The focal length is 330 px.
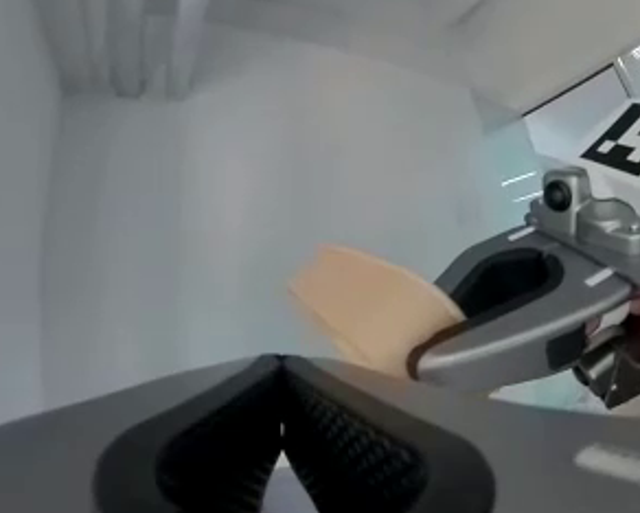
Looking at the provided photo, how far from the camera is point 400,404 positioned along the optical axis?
8.4 centimetres

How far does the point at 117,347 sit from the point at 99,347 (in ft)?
0.198

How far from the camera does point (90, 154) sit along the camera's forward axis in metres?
0.965

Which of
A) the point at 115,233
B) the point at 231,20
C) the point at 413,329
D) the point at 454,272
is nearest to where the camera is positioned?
the point at 413,329

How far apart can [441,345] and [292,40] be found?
1.575 m

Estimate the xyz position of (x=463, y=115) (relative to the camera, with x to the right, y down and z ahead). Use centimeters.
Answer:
(86.9, -80.5, 178.4)

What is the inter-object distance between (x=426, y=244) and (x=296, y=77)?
979mm

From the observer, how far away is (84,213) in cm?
96.3

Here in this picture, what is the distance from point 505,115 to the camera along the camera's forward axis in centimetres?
199.2

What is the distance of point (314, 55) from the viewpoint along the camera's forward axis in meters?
1.367

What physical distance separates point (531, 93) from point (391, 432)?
9.254 ft

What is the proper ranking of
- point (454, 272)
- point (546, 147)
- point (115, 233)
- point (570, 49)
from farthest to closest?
point (546, 147) → point (570, 49) → point (115, 233) → point (454, 272)

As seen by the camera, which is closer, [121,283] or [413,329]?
[413,329]

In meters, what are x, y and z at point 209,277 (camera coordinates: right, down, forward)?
(-0.391, 0.082, 1.147)

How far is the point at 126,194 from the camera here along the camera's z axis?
102.6 cm

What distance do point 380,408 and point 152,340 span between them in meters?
1.170

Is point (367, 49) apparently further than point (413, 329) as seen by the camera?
Yes

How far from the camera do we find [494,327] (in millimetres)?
147

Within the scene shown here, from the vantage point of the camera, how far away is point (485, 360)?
0.143 metres

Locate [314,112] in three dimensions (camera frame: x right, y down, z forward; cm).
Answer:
(-1.5, -62.1, 134.8)

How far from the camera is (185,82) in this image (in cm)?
110.1

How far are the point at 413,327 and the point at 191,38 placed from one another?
1.179 metres

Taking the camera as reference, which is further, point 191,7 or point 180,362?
point 180,362
